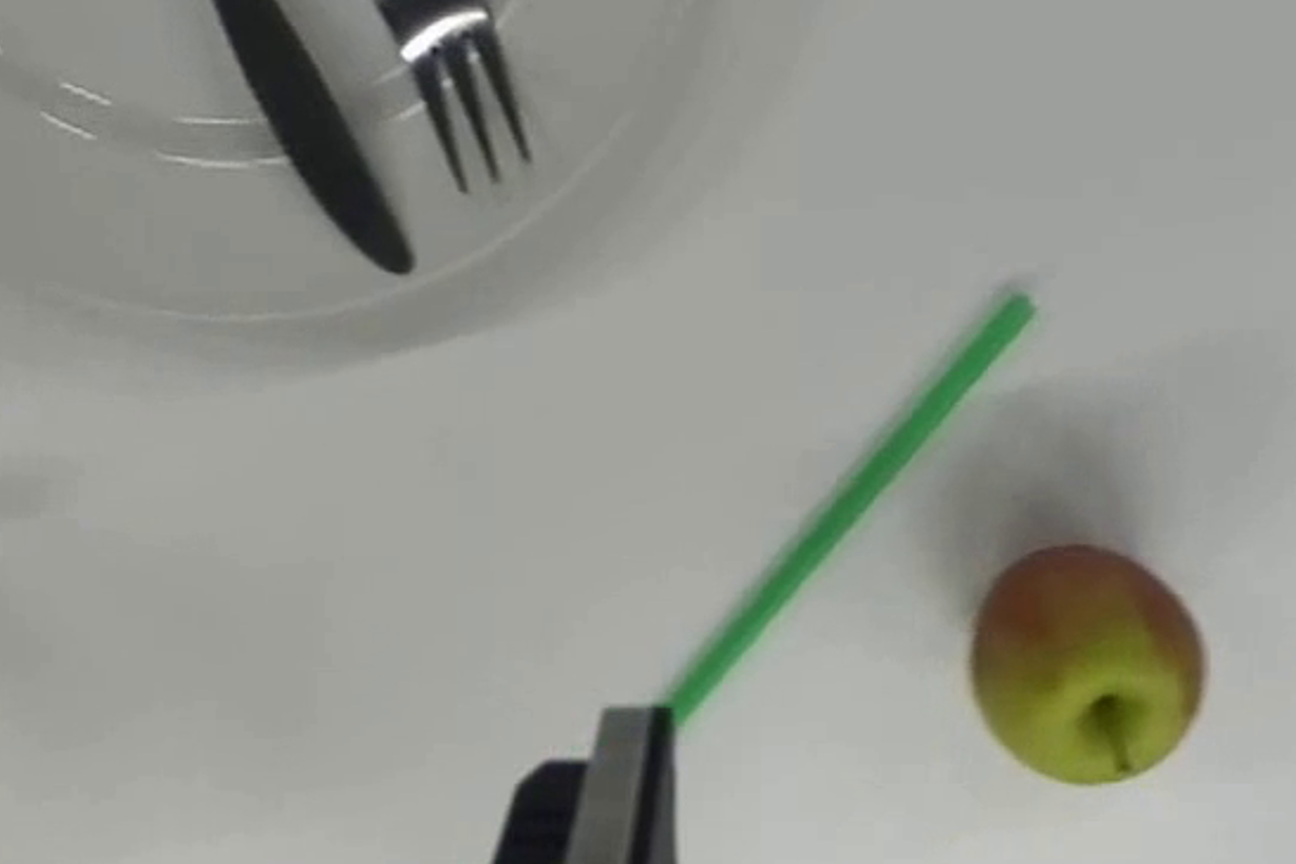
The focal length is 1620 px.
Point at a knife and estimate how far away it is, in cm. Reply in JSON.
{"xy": [287, 86], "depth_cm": 39.6}
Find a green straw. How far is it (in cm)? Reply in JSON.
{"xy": [1015, 311], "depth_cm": 45.7}
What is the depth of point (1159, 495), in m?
0.489
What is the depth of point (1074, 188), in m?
0.443
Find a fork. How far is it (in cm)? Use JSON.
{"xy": [434, 10], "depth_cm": 39.3}
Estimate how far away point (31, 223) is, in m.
0.408
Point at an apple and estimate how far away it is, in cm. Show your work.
Location: (1088, 666)
Opposite edges: (1087, 545), (1087, 782)
Size in the image = 782 - 545 = 237 px
Physical size ~ 6.7 cm
Distance from the camera = focal length * physical size / size in the image = 1620 * 6.7 / 237 = 45.8 cm
